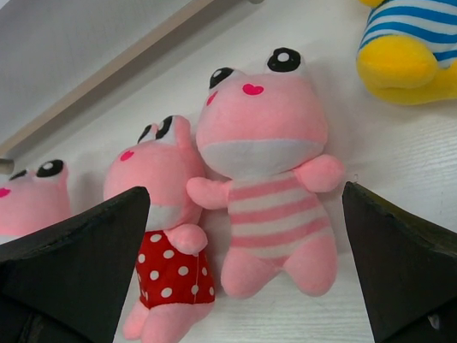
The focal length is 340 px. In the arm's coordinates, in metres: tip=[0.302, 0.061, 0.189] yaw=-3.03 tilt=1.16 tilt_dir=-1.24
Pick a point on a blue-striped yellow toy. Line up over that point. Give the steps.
Blue-striped yellow toy: at (423, 54)
Going straight down, the gripper lands at: (321, 206)
Offset right in the image ≈ 0.079 m
Offset up in the image ≈ 0.088 m
Image right, in the arm's axes = (cos(yaw), sin(yaw)) = (cos(-3.03), sin(-3.03)) = (-0.994, -0.111)
Image up, in the arm's axes = (-sin(yaw), cos(yaw)) = (0.111, -0.994)
Move = offset right * image right + offset up * image up = 0.079 * (-0.994, -0.111) + 0.088 * (0.111, -0.994) = (-0.069, -0.096) m
New position = tip + move = (0.302, 0.061) + (-0.069, -0.096) = (0.233, -0.035) m
Distance to move = sqrt((-0.069)^2 + (-0.096)^2) = 0.118 m
Lined up before the move (within 0.02 m)? 0.118 >= 0.02, so no
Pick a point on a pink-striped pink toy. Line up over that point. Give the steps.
Pink-striped pink toy: at (261, 133)
Going straight down, the gripper lands at: (321, 206)
Offset right in the image ≈ -0.029 m
Offset up in the image ≈ 0.050 m
Image right, in the arm's axes = (cos(yaw), sin(yaw)) = (cos(-3.03), sin(-3.03)) = (-0.994, -0.111)
Image up, in the arm's axes = (-sin(yaw), cos(yaw)) = (0.111, -0.994)
Move = offset right * image right + offset up * image up = -0.029 * (-0.994, -0.111) + 0.050 * (0.111, -0.994) = (0.034, -0.046) m
New position = tip + move = (0.302, 0.061) + (0.034, -0.046) = (0.336, 0.015) m
Distance to move = sqrt(0.034^2 + (-0.046)^2) = 0.057 m
Lined up before the move (within 0.02 m)? 0.057 >= 0.02, so no
